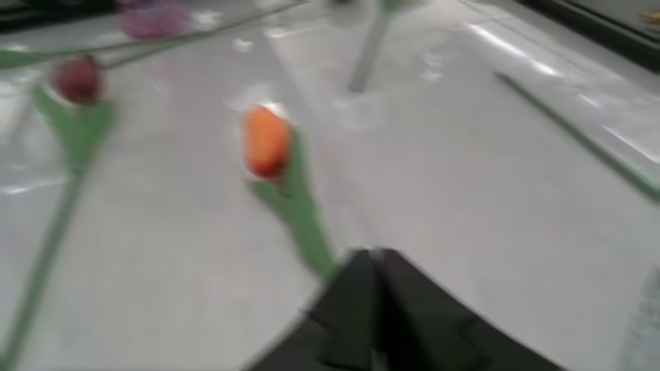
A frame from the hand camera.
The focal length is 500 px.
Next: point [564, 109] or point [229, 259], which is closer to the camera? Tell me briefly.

Should be point [229, 259].

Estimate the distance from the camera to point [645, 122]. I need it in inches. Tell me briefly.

Around 12.3 in.

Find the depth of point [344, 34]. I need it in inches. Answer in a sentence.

I'd estimate 19.1 in.

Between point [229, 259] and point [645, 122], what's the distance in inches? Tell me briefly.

approx 10.7 in

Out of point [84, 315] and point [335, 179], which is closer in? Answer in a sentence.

Pretty sure it's point [84, 315].

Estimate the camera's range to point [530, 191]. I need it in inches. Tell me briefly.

10.9 in, roughly.

